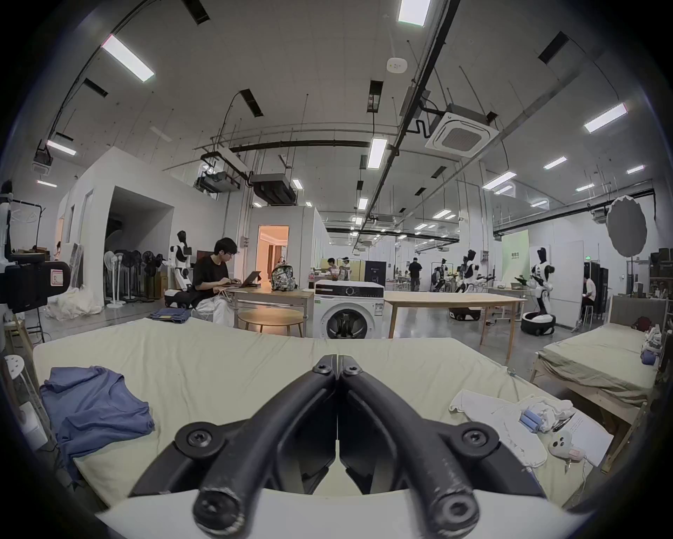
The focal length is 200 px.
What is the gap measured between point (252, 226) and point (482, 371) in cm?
734.6

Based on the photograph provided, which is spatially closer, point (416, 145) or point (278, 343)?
point (278, 343)

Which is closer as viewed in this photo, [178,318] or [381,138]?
[178,318]

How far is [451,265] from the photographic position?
639.7 centimetres

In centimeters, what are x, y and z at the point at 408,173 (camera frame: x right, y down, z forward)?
(308.2, -410.7, 750.6)

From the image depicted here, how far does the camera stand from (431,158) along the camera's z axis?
6146 mm

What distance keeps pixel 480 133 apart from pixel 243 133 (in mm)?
6491

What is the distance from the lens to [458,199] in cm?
626.5

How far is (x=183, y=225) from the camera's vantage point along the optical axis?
14.161 ft

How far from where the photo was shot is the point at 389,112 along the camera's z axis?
4.269m

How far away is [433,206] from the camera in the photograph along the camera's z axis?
309.53 inches

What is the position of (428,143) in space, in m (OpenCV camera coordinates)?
(1.669, -2.293, 2.916)

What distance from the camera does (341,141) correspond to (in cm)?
392.0

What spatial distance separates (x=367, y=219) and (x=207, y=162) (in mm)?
6288

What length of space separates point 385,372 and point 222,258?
188.0 centimetres

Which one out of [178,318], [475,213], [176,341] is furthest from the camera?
[475,213]

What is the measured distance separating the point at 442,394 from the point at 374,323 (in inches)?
44.30

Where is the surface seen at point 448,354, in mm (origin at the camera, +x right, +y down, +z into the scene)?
(569, 431, 853)

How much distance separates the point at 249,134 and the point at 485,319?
7671 millimetres

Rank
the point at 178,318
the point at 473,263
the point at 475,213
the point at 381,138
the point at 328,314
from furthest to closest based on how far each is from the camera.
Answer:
the point at 475,213
the point at 473,263
the point at 381,138
the point at 328,314
the point at 178,318

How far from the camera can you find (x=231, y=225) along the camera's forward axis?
5.955m

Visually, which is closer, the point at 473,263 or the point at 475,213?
the point at 473,263

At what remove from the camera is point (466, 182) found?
5.755 metres
